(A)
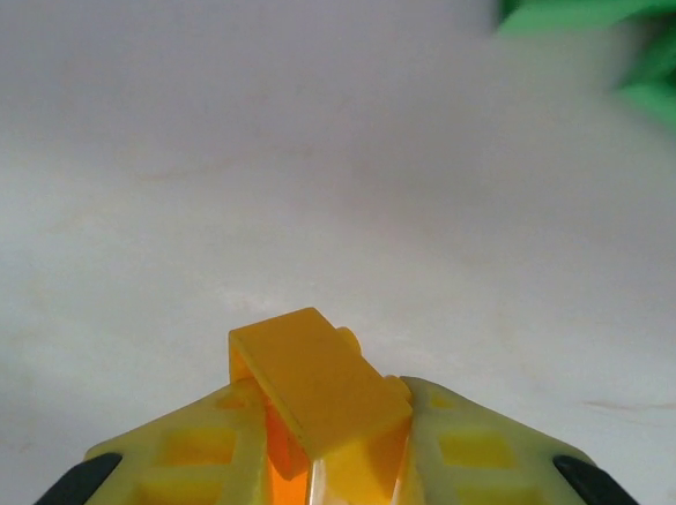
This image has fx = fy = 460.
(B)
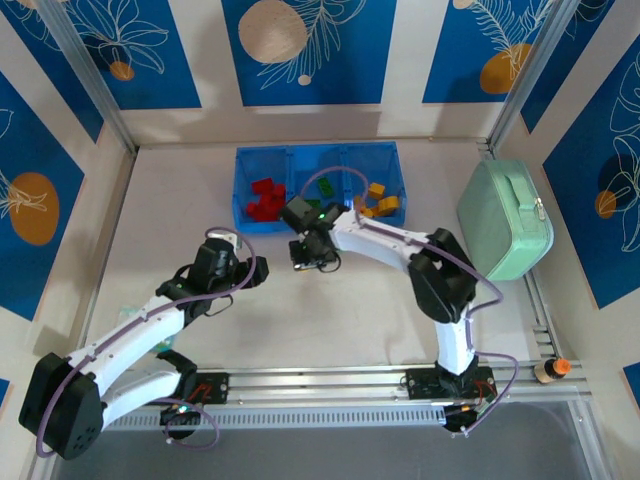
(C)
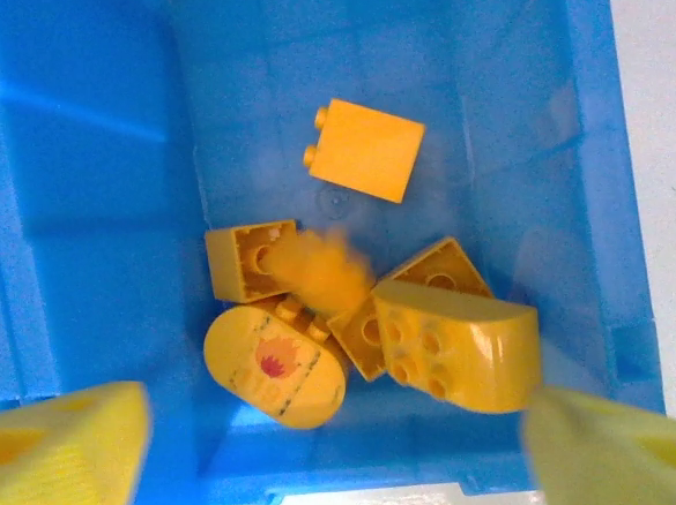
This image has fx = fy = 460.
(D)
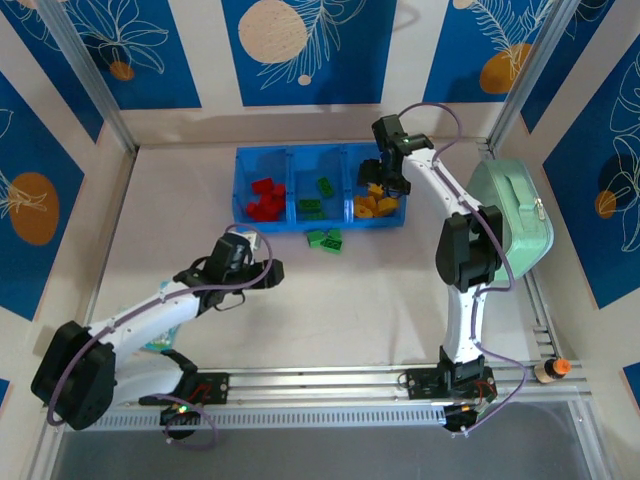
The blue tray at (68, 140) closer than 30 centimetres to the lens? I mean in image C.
Yep
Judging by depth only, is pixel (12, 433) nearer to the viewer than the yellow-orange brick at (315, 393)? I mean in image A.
Nope
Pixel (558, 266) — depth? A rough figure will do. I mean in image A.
I'd say 14 centimetres.
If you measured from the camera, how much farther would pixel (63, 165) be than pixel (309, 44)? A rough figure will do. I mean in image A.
3 centimetres behind.
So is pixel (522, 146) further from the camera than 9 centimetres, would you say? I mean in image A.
Yep
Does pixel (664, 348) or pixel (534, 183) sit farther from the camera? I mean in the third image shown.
Pixel (664, 348) is further.
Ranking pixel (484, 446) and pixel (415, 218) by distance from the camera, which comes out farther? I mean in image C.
Pixel (415, 218) is the farther one.
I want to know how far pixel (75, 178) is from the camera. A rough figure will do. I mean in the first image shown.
It's 16 centimetres away.
